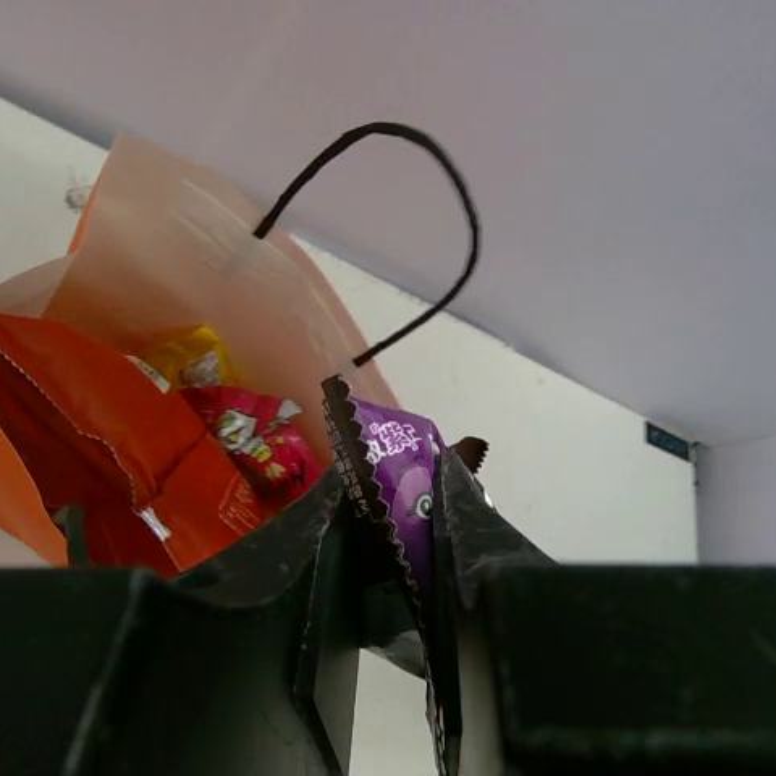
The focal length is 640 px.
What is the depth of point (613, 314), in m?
0.676
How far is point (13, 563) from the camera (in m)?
0.413
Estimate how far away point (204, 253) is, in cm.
31.3
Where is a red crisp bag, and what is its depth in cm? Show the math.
Pixel: (112, 445)
Opposite edges: (33, 478), (154, 388)
Apparent size = sqrt((154 - 33)^2 + (478 - 388)^2) = 151 px
True size ≈ 5.7 cm
Depth = focal length * true size / apparent size = 640 * 5.7 / 151 = 24.2 cm
